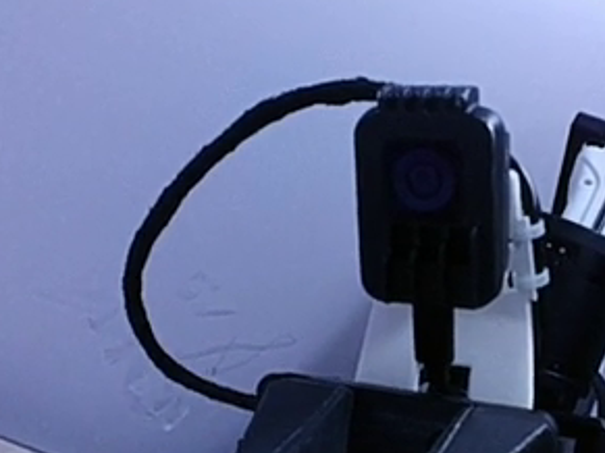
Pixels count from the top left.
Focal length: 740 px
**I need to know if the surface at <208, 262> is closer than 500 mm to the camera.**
no

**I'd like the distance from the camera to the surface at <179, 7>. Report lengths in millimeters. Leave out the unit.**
631

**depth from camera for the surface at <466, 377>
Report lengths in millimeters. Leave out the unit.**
196

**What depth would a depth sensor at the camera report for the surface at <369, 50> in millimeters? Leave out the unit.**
629

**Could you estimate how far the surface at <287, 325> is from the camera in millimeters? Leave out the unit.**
663

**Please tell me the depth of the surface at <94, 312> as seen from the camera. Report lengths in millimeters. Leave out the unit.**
669

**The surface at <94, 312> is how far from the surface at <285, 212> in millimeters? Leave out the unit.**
203

